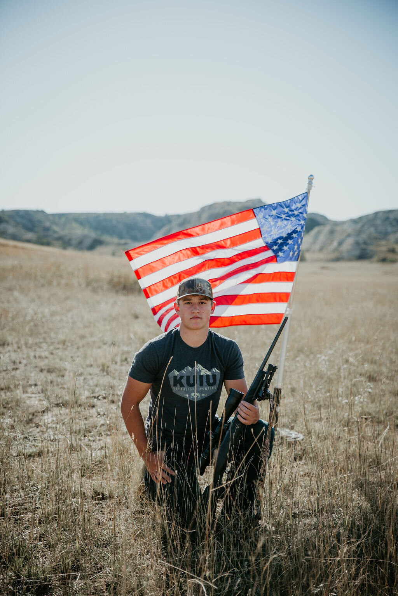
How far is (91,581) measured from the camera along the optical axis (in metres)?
2.01

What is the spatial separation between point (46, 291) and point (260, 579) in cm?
1320

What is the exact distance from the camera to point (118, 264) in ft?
76.4

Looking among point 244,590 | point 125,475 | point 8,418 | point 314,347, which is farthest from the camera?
point 314,347

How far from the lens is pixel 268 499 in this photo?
8.44 ft

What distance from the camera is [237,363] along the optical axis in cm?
281

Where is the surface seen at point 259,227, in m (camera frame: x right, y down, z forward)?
(0.67, -0.78, 3.67)

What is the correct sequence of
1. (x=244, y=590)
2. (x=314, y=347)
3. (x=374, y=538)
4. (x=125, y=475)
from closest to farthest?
(x=244, y=590)
(x=374, y=538)
(x=125, y=475)
(x=314, y=347)

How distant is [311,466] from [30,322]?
7819 millimetres

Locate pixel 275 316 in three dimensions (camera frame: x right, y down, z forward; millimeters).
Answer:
(835, 198, 3637)

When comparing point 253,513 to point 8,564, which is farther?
point 253,513

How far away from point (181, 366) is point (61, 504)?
1.31 metres

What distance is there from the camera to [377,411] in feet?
15.0

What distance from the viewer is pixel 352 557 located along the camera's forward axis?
6.81 ft

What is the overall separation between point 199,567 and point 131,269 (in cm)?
1952

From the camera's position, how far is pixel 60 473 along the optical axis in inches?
106

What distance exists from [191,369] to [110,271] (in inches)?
618

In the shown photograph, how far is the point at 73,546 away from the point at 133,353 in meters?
4.59

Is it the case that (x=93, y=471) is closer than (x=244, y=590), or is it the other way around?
(x=244, y=590)

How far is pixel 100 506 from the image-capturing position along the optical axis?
2.70 m

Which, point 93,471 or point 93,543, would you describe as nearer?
point 93,543

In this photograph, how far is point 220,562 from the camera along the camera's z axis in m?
2.12

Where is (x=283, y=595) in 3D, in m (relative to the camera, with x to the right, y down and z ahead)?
(0.51, 1.78, 1.99)
